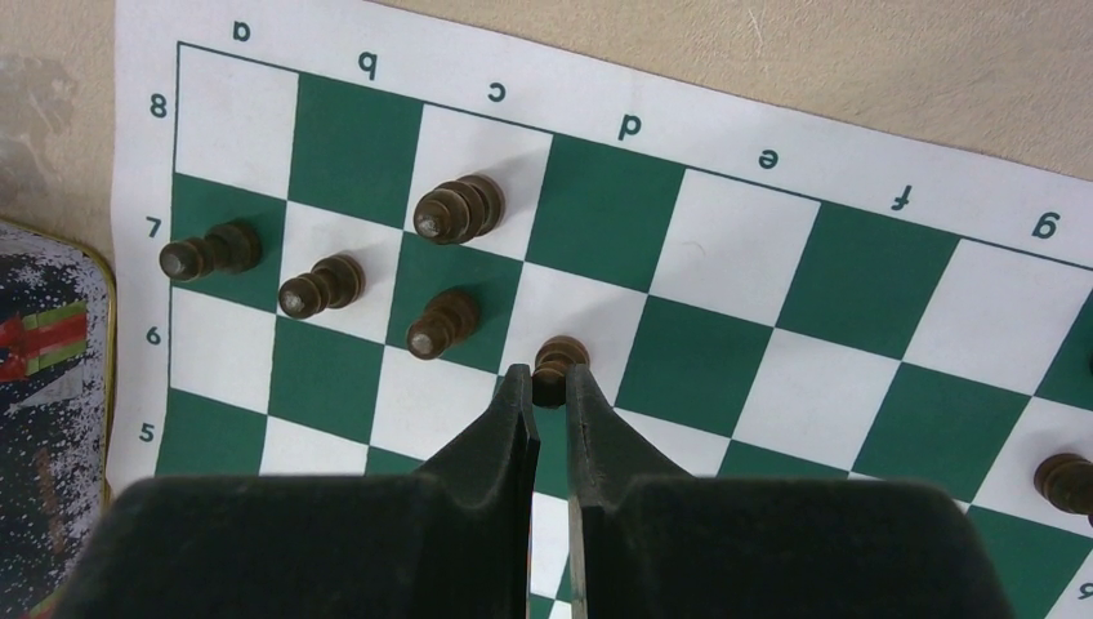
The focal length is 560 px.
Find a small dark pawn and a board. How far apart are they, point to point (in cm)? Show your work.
Small dark pawn: pixel (445, 325), depth: about 15.2 cm
Board: pixel (813, 276), depth: about 15.4 cm
Offset in the image plane: about 10.2 cm
Depth offset = 15.4 - 15.2 = 0.2 cm
Straight-line distance = sqrt(offset in the image plane^2 + depth offset^2) = sqrt(10.2^2 + 0.2^2) = 10.2 cm
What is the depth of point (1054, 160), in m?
0.140
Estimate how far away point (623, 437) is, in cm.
9.4
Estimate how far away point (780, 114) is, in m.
0.144
